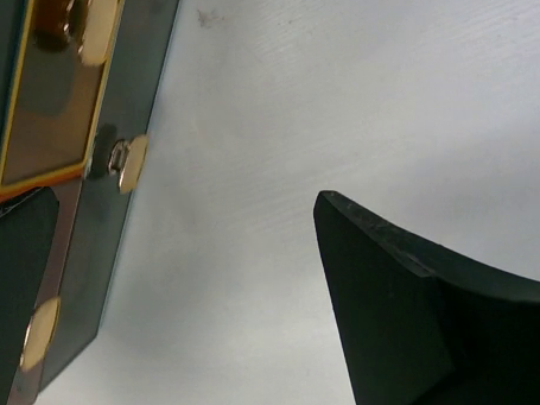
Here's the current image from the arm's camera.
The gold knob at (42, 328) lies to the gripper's left.
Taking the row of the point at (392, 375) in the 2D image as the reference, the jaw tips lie above it.
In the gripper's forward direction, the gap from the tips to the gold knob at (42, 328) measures 0.5 cm.
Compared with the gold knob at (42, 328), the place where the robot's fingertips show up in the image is higher.
